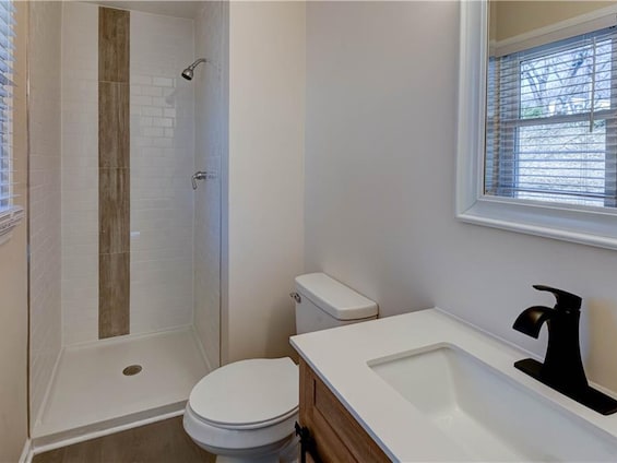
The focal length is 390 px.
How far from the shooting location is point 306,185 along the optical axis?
6.48 ft

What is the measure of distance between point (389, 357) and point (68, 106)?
261 cm

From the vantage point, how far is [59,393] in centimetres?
210

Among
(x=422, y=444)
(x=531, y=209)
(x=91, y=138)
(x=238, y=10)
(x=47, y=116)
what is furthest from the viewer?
(x=91, y=138)

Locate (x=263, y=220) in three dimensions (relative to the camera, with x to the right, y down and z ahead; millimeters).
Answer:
(-220, -56, 1908)

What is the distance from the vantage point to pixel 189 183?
288 centimetres

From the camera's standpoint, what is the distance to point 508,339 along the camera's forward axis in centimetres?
98

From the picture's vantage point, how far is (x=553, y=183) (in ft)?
2.97

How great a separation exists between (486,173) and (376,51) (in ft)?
2.20

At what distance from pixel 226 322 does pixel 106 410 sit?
2.55ft

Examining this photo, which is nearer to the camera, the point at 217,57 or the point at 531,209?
the point at 531,209

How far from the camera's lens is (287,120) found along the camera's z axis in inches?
75.8

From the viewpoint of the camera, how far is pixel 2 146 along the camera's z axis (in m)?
1.31

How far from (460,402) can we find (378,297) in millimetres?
537

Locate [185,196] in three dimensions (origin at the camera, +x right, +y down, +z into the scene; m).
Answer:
(-0.92, -0.27, 2.89)

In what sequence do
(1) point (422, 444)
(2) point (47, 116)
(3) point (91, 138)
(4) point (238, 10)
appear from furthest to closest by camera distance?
(3) point (91, 138), (2) point (47, 116), (4) point (238, 10), (1) point (422, 444)

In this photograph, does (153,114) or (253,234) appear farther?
(153,114)

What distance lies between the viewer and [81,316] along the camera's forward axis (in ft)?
8.82

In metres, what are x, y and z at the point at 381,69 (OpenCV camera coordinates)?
(0.26, -0.58, 1.40)

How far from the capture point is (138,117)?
8.86ft

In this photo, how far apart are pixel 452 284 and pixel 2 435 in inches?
62.8

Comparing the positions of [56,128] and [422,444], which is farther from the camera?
[56,128]

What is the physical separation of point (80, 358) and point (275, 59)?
7.31ft
